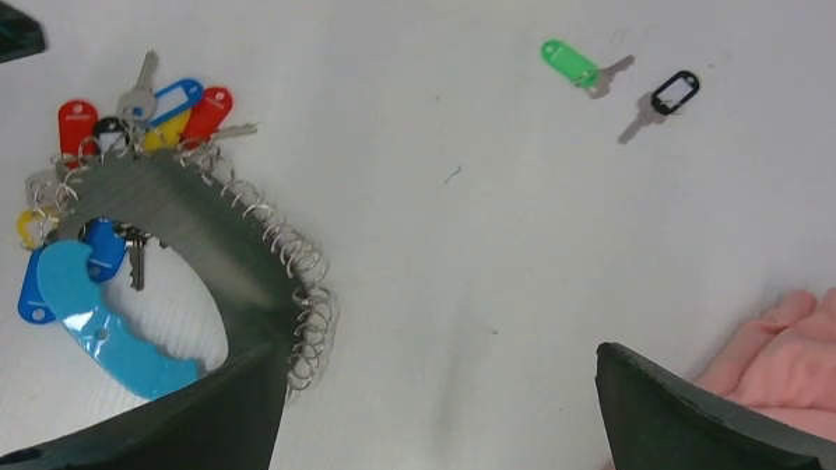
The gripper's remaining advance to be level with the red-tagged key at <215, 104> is 24.0 cm.
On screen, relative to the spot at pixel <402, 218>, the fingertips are lower.
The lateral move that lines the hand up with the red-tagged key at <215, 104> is 15.0 cm to the left.
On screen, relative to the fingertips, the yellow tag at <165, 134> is higher.
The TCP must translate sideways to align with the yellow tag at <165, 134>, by 17.7 cm to the left.
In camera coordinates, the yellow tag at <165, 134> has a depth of 34.6 cm.
